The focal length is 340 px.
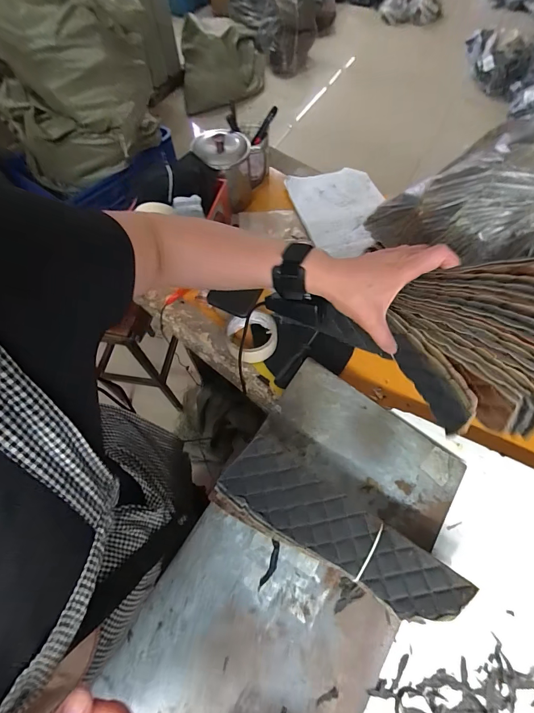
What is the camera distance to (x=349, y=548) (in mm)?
366

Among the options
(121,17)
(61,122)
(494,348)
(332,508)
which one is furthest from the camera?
(61,122)

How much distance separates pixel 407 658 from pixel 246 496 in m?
0.240

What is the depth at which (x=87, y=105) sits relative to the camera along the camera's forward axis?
1166 mm

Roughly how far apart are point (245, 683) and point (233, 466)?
0.223 m

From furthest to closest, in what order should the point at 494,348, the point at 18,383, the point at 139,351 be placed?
1. the point at 139,351
2. the point at 494,348
3. the point at 18,383

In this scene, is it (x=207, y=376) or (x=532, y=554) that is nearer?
(x=532, y=554)

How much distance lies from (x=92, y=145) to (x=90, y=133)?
49 mm

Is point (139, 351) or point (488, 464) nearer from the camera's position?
point (488, 464)

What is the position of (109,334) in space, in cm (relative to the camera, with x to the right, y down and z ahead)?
(-36.1, -5.2, 79.0)

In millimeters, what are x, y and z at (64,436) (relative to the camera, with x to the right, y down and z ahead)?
(-124, 49, 211)

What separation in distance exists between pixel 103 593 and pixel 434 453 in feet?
1.472

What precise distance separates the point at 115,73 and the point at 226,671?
159.3 centimetres

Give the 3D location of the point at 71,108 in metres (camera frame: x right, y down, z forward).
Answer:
(-0.647, -0.818, 1.137)

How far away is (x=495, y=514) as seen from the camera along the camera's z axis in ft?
1.396

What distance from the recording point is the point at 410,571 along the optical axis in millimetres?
351

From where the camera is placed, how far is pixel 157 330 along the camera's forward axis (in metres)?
1.469

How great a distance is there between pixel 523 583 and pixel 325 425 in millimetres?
282

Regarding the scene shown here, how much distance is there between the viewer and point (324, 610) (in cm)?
38.7

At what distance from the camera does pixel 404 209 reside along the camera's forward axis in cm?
53.5

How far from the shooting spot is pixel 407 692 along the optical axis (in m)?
0.353

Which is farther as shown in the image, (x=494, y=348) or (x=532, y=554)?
(x=532, y=554)

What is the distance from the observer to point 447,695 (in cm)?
35.2
